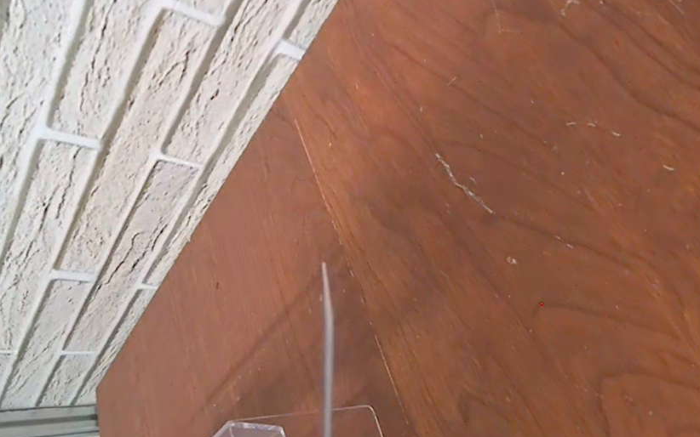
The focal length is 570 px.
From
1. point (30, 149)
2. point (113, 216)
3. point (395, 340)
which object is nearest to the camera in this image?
point (395, 340)

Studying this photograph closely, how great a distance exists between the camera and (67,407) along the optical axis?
760 mm

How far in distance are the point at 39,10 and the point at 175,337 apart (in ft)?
1.09

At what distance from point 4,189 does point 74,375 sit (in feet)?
1.11

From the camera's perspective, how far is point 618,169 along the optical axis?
254 mm

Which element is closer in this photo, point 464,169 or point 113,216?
point 464,169

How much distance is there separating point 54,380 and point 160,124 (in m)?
0.43

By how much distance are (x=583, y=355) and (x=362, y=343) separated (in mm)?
145

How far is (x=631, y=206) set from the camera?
248 millimetres

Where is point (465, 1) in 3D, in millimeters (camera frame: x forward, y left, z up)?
(331, -65, 116)

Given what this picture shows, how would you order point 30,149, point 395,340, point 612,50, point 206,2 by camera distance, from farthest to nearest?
point 30,149
point 206,2
point 395,340
point 612,50

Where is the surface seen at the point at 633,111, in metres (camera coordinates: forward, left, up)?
(0.252, -0.121, 0.043)

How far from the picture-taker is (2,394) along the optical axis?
2.253ft

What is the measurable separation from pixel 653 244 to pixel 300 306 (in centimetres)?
25.0

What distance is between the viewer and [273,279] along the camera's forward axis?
0.46 m

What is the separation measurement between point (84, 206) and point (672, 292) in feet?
1.48

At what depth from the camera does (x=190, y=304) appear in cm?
57.1

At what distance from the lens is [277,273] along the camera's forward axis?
0.45 m

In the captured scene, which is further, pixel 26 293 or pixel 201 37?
pixel 26 293

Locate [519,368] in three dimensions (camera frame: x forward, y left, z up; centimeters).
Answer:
(28.0, -8.0, -6.8)

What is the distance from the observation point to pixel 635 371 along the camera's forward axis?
0.24 metres

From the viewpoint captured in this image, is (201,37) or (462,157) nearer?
(462,157)

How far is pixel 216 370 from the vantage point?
513 mm
